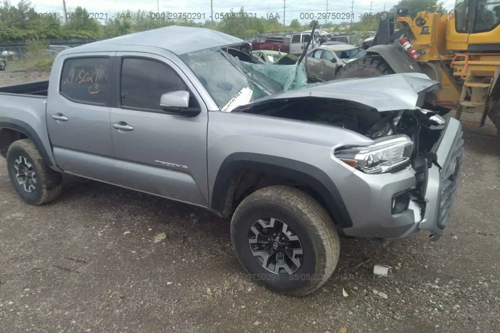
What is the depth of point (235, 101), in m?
3.44
